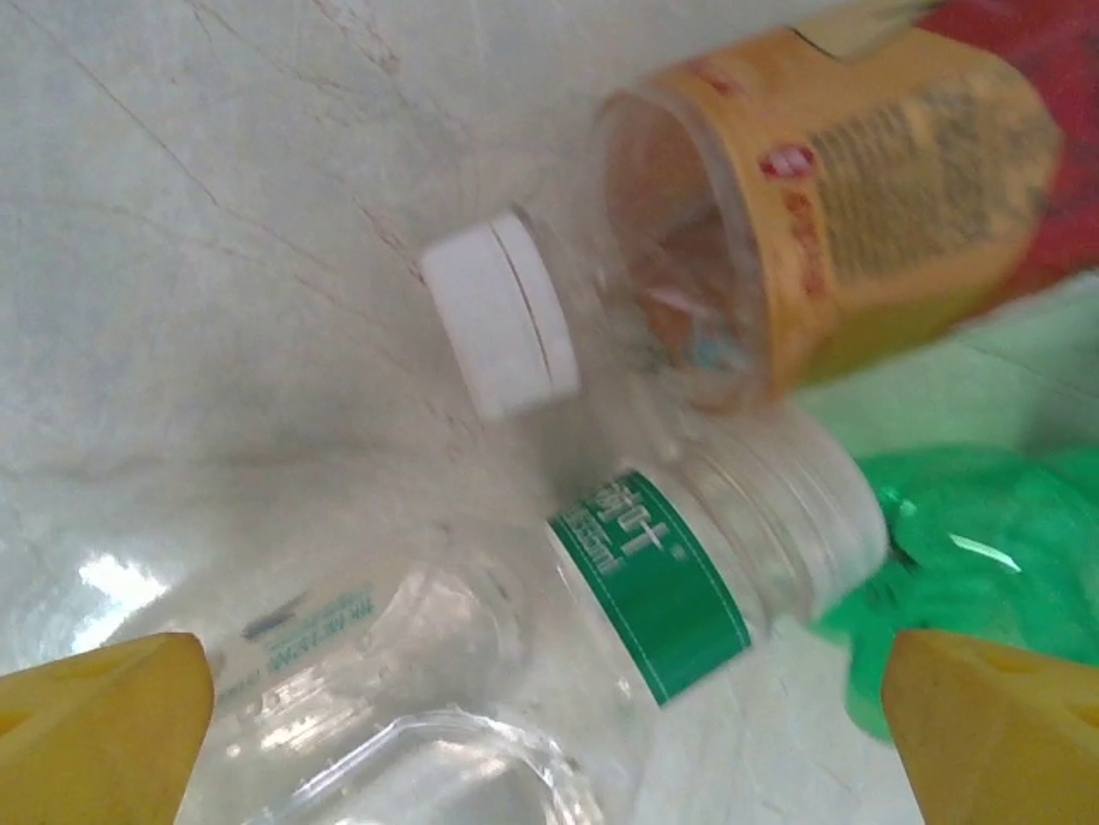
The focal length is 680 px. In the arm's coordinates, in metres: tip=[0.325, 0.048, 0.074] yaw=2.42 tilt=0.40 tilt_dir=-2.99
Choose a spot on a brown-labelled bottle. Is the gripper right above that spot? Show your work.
Brown-labelled bottle: at (842, 191)
Where the gripper would land: (476, 541)
Error right in the image ≈ 0.042 m
Error up in the image ≈ 0.065 m
Image right, in the arm's axes = (cos(yaw), sin(yaw)) = (cos(2.42), sin(2.42)) = (-0.751, 0.661)
Image up, in the arm's axes = (-sin(yaw), cos(yaw)) = (-0.661, -0.751)
Move = error right · image right + error up · image up = 0.042 · (-0.751, 0.661) + 0.065 · (-0.661, -0.751) = (-0.075, -0.021) m
Goal = tip + move = (0.325, 0.048) + (-0.075, -0.021) = (0.250, 0.027) m
Distance to move = √((-0.075)² + (-0.021)²) = 0.078 m
Lined up (within 0.02 m)? 0.078 ≥ 0.02, so no
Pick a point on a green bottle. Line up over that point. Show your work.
Green bottle: at (988, 550)
Where the gripper would land: (476, 541)
Error right in the image ≈ 0.084 m
Error up in the image ≈ 0.006 m
Image right, in the arm's axes = (cos(yaw), sin(yaw)) = (cos(2.42), sin(2.42)) = (-0.751, 0.661)
Image up, in the arm's axes = (-sin(yaw), cos(yaw)) = (-0.661, -0.751)
Move = error right · image right + error up · image up = 0.084 · (-0.751, 0.661) + 0.006 · (-0.661, -0.751) = (-0.067, 0.051) m
Goal = tip + move = (0.325, 0.048) + (-0.067, 0.051) = (0.258, 0.099) m
Distance to move = √((-0.067)² + 0.051²) = 0.084 m
Lined up before the move (within 0.02 m)? 0.084 ≥ 0.02, so no
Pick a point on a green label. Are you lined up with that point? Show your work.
Green label: at (661, 586)
Where the gripper would land: (476, 541)
Error right in the image ≈ 0.022 m
Error up in the image ≈ 0.006 m, ignoring height (the point only appears below the landing spot because of the viewpoint)
Image right, in the arm's axes = (cos(yaw), sin(yaw)) = (cos(2.42), sin(2.42)) = (-0.751, 0.661)
Image up, in the arm's axes = (-sin(yaw), cos(yaw)) = (-0.661, -0.751)
Move = error right · image right + error up · image up = 0.022 · (-0.751, 0.661) + 0.006 · (-0.661, -0.751) = (-0.020, 0.010) m
Goal = tip + move = (0.325, 0.048) + (-0.020, 0.010) = (0.305, 0.058) m
Distance to move = √((-0.020)² + 0.010²) = 0.022 m
Lined up (within 0.02 m)? 0.022 ≥ 0.02, so no
